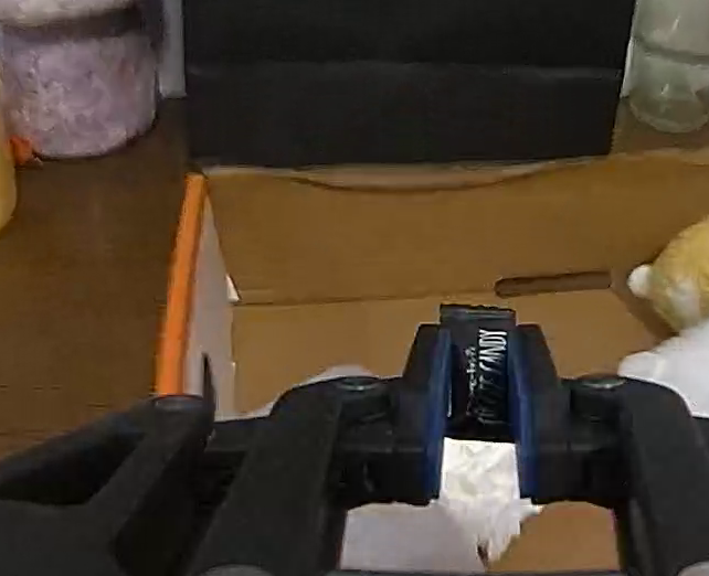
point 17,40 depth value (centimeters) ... 45.1
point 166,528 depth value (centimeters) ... 8.3
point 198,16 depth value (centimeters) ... 43.0
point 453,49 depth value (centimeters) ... 44.9
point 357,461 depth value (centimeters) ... 9.6
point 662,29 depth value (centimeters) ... 50.9
